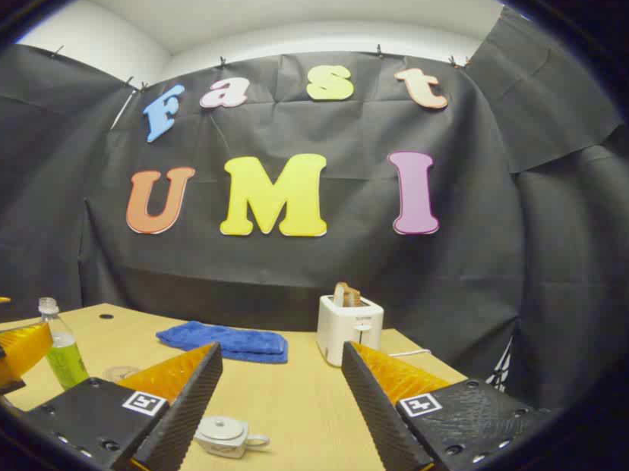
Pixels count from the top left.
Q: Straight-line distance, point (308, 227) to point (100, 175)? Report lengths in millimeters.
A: Looks like 1079 millimeters.
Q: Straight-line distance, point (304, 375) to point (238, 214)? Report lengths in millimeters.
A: Looks like 598 millimeters.
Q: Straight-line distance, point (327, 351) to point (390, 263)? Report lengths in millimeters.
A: Looks like 365 millimeters.
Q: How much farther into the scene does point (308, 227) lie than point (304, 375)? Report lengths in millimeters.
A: My estimate is 307 millimeters.
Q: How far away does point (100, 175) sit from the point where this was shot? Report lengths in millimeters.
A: Somewhere near 812 millimeters.
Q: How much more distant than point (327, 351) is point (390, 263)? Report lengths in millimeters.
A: 207 millimeters farther.
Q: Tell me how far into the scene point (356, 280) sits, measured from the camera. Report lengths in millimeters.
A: I'd estimate 742 millimeters.
